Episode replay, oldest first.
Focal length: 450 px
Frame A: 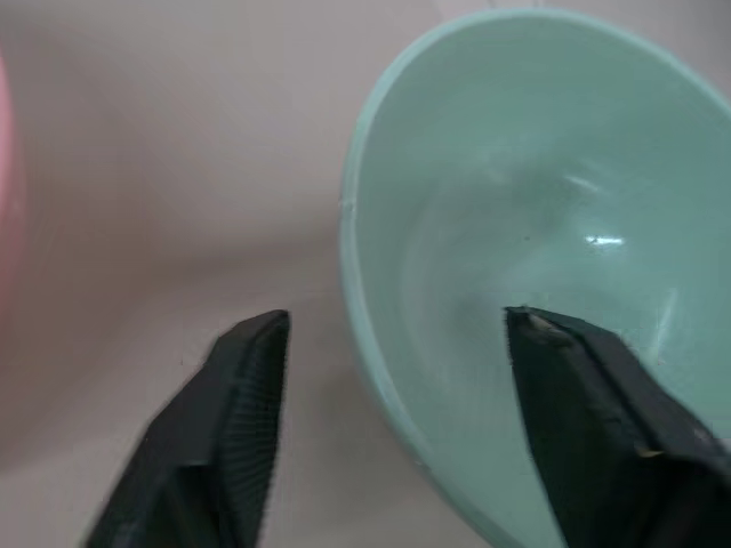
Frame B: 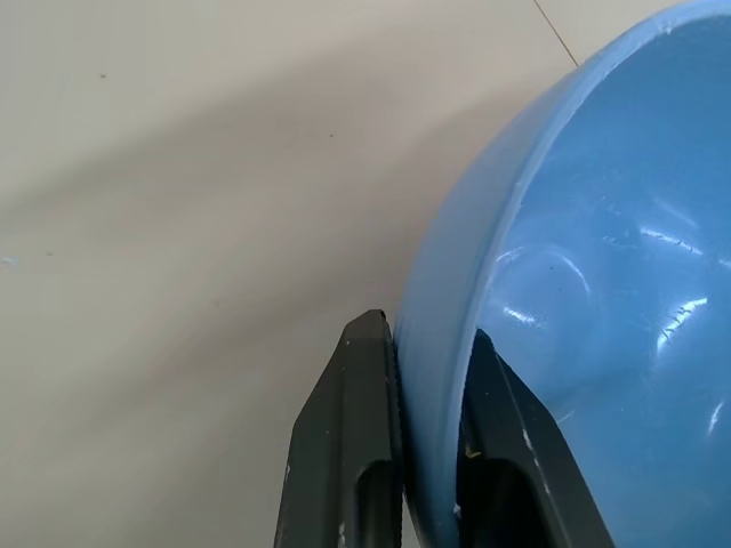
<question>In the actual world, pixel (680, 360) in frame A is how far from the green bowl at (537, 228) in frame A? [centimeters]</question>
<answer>Roughly 6.4 cm</answer>
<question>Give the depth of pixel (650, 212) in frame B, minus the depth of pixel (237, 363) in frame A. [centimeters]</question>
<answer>6.0 cm</answer>
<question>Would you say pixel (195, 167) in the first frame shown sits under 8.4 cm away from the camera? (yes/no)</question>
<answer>No</answer>
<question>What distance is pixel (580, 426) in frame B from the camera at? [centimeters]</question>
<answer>Roughly 13.4 cm</answer>
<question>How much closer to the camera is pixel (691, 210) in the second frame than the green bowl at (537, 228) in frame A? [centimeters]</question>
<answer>2.3 cm</answer>
